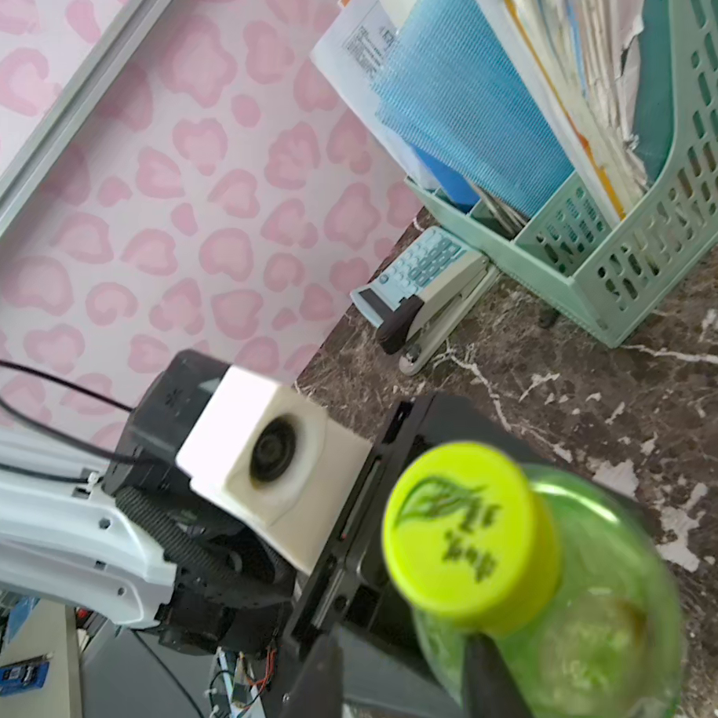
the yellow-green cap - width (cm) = 2.9
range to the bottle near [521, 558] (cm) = 8.8
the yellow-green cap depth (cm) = 9.3
